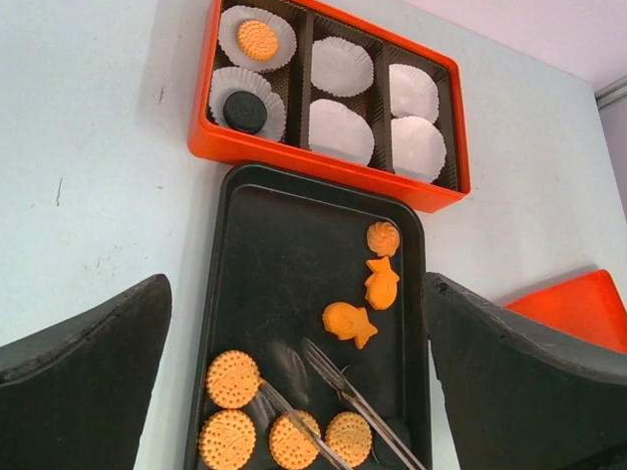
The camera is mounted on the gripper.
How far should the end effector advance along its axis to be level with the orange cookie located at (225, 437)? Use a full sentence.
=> To be level with the orange cookie located at (225, 437), the gripper must still advance 13 mm.
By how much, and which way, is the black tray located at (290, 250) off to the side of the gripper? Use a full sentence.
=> The left-right offset of the black tray located at (290, 250) with respect to the end effector is 8 mm left.
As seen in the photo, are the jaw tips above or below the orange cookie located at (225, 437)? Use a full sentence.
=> The jaw tips appear above the orange cookie located at (225, 437) in the photo.
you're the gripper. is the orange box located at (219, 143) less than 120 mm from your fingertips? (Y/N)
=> N.
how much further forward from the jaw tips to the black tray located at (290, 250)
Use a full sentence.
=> Along where the gripper points, the separation between its tips and the black tray located at (290, 250) is 186 mm.
